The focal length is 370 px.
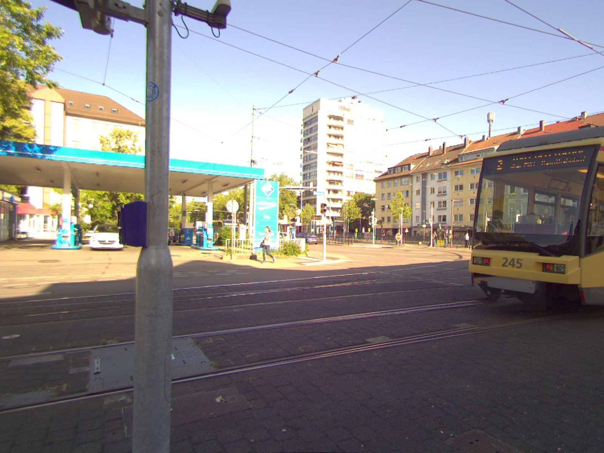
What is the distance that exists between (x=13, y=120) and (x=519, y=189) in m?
54.7

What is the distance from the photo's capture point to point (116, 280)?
10.1 meters

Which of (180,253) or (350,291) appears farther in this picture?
(180,253)

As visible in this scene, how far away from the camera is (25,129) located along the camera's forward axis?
45.5m

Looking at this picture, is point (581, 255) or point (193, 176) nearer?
point (581, 255)

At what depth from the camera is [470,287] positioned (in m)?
6.22

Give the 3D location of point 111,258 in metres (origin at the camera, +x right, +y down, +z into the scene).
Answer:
(-8.24, 1.33, 16.44)

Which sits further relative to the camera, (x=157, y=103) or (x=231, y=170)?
(x=231, y=170)

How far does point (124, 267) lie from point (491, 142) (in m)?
12.6

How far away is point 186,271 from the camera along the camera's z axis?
1284 cm

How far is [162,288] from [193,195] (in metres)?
35.5

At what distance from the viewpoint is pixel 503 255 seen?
19.7 ft

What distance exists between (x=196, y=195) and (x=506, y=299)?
4011 centimetres

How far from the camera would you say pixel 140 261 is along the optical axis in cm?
1535

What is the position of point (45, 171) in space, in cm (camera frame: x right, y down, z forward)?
(-1692, -346, 2525)

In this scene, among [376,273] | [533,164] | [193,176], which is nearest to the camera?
[533,164]

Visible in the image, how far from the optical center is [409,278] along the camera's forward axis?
34.1 feet

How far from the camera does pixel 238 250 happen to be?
18.3 m

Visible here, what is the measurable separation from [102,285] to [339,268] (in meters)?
7.47

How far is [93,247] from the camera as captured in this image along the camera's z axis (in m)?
21.6

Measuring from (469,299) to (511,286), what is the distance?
1.70 metres

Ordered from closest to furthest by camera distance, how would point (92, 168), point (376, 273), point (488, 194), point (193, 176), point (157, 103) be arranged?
1. point (157, 103)
2. point (488, 194)
3. point (376, 273)
4. point (92, 168)
5. point (193, 176)

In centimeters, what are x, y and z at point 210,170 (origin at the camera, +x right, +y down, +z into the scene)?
(-556, -323, 2276)
